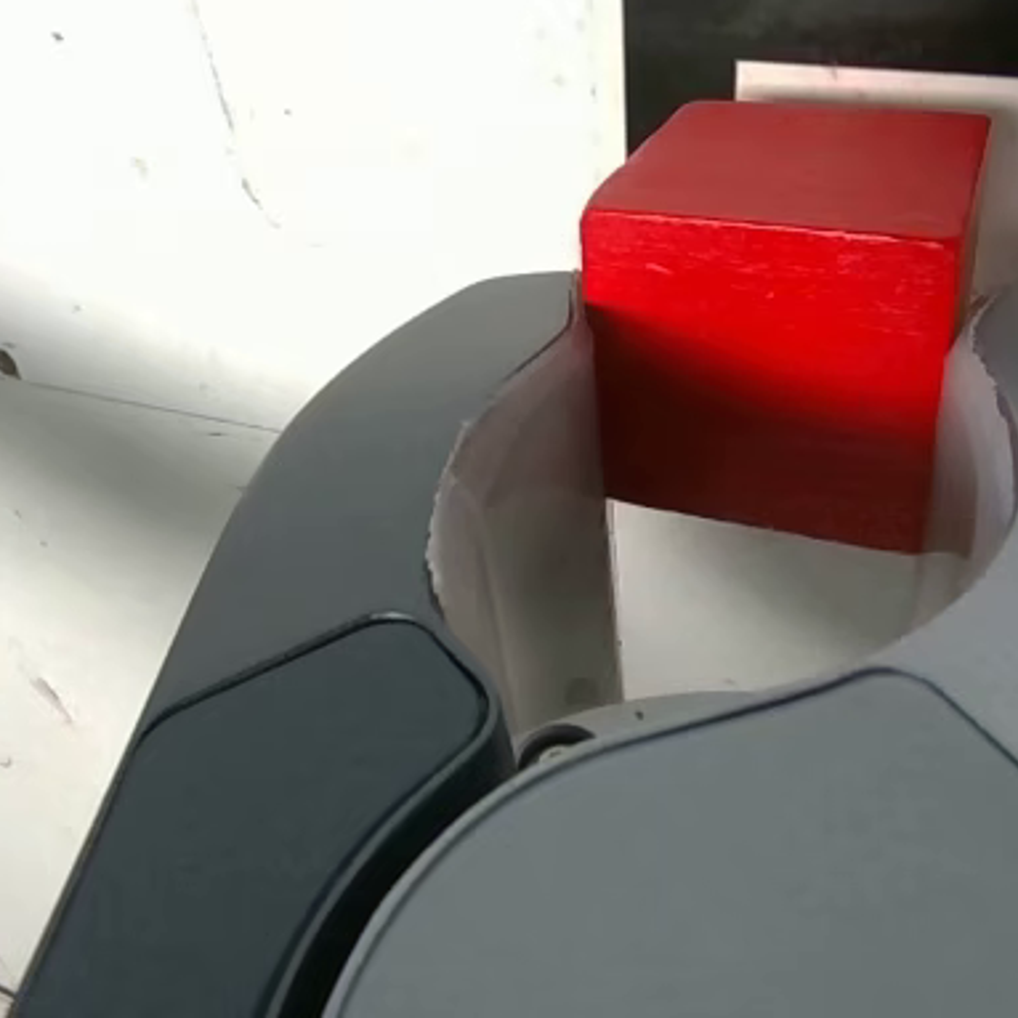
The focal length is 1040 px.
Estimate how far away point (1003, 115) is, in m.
0.150
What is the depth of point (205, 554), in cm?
27.5
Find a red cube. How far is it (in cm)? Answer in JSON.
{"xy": [777, 248], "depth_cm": 10.6}
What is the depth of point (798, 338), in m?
0.109
